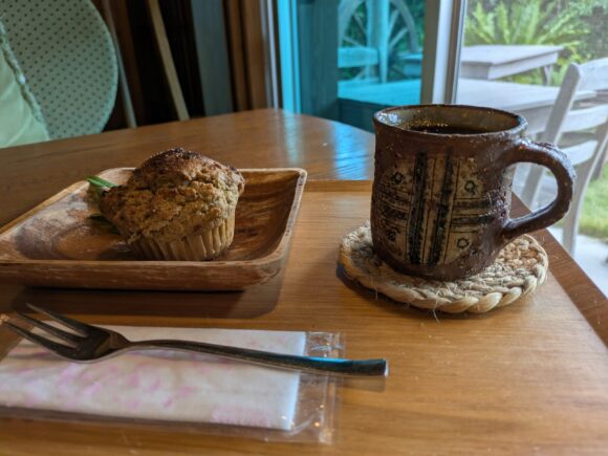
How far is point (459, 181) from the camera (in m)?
0.200
